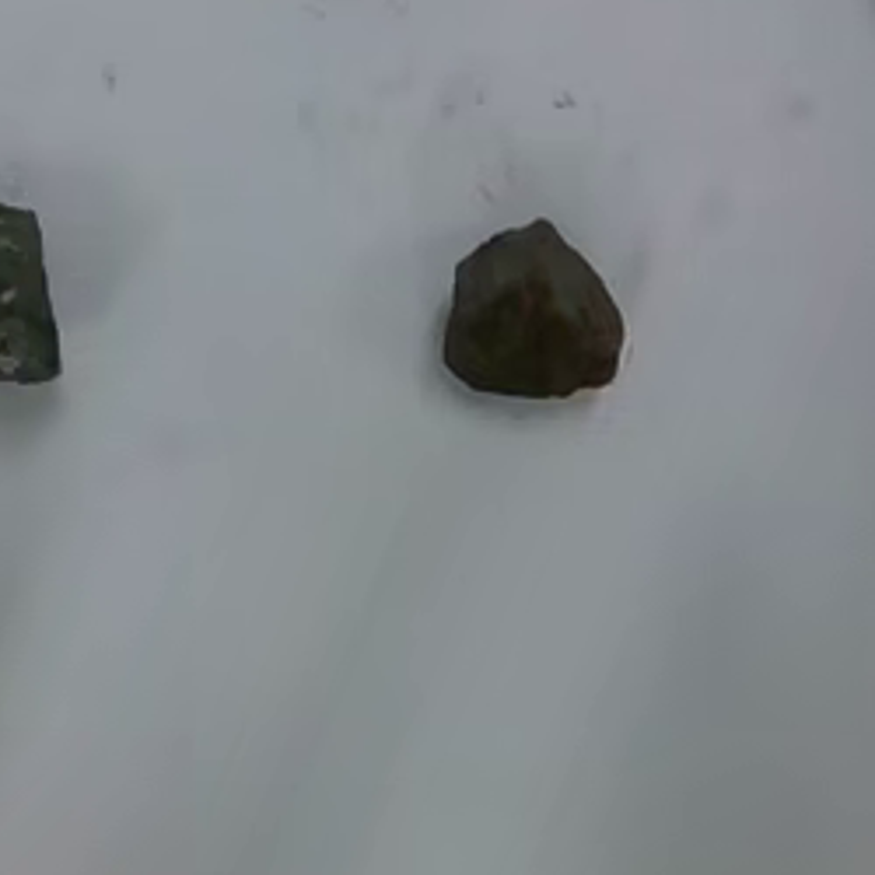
The dark stone @ 533,330 has a width of 2.4 cm.
The paper @ 299,708 appears at a camera distance of 20.8 cm.
